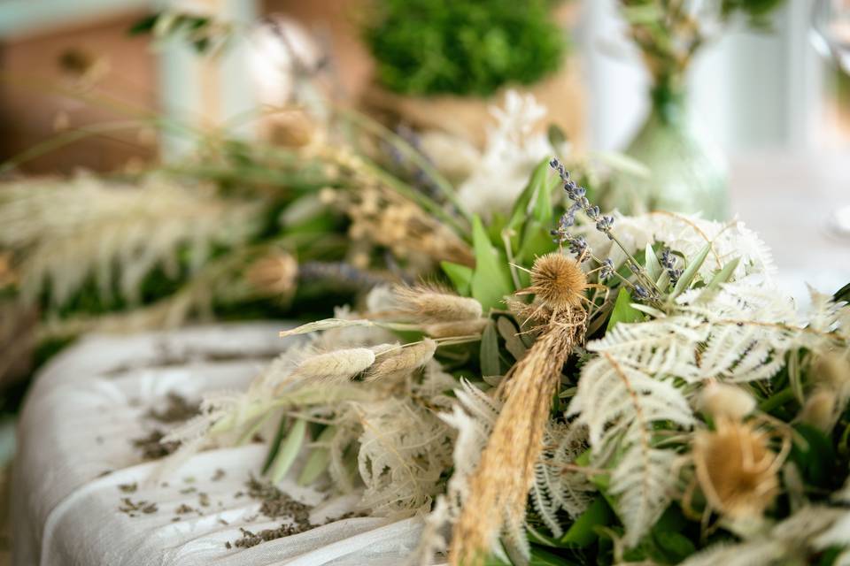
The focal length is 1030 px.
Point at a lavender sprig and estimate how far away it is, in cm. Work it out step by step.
Position in the image: (600, 226)
Edges: (549, 161), (650, 301)
Apparent size = √((650 - 549)² + (301 - 161)²) = 173 px
True size ≈ 9.5 cm
Distance from the camera = focal length · true size / apparent size = 1030 · 9.5 / 173 = 56.6 cm
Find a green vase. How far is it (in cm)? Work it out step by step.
Position in the image: (671, 165)
Edges: (660, 87), (678, 211)
Apparent size = √((678 - 660)² + (211 - 87)²) = 125 px
True size ≈ 12.3 cm
Distance from the camera = focal length · true size / apparent size = 1030 · 12.3 / 125 = 101.4 cm
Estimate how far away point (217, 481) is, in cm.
68.2
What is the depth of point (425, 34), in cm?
124.8
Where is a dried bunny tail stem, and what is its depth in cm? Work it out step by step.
Position in the image: (332, 365)
Edges: (278, 386), (374, 356)
Apparent size = √((374 - 278)² + (386 - 356)²) = 101 px
True size ≈ 5.4 cm
Distance from the camera = focal length · true size / apparent size = 1030 · 5.4 / 101 = 55.1 cm
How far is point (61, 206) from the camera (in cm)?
115.7
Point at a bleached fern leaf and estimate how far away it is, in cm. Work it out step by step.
Position in the image: (629, 432)
Edges: (608, 354), (649, 527)
Apparent size = √((649 - 608)² + (527 - 354)²) = 178 px
True size ≈ 8.5 cm
Distance from the camera = focal length · true size / apparent size = 1030 · 8.5 / 178 = 49.2 cm
